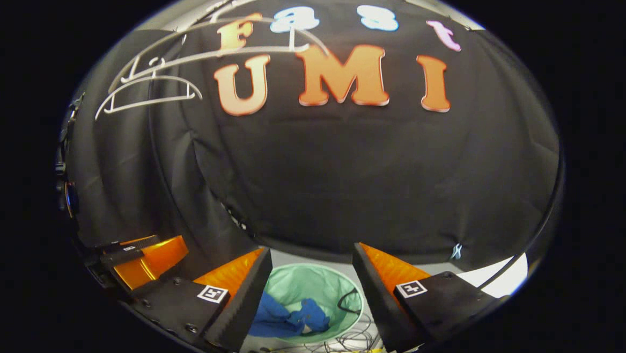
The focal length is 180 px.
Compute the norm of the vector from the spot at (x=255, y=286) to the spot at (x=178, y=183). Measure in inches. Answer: 38.9 in
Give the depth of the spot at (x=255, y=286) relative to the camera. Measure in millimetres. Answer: 94 mm
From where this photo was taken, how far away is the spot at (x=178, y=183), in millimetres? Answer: 764 mm
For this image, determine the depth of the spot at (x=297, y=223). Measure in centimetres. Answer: 94.8 cm
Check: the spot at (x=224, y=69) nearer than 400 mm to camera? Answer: nope
